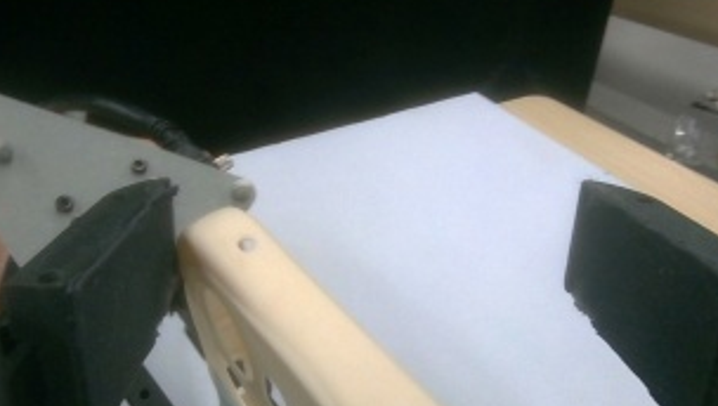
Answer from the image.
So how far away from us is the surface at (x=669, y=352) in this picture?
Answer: 2.9 inches.
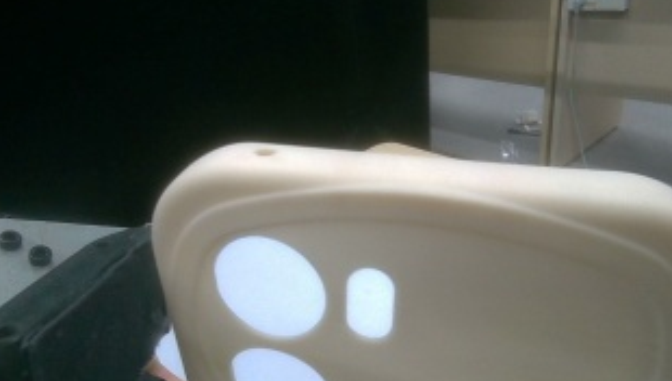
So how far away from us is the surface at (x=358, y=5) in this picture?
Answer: 57.3 inches.
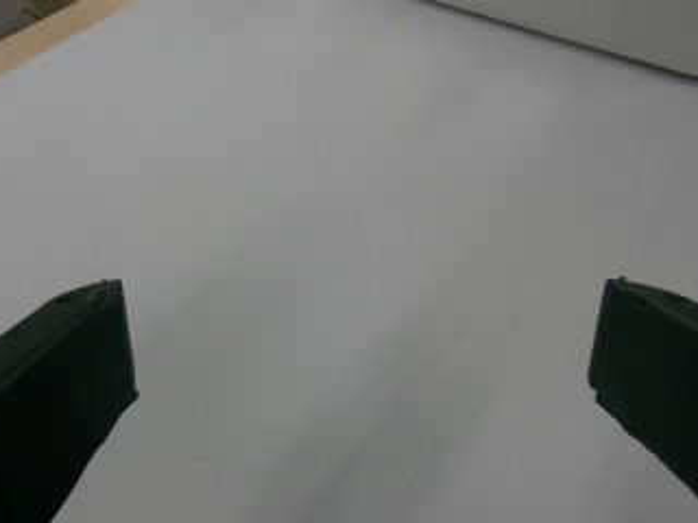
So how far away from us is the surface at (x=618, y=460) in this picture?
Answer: 6.6 inches.
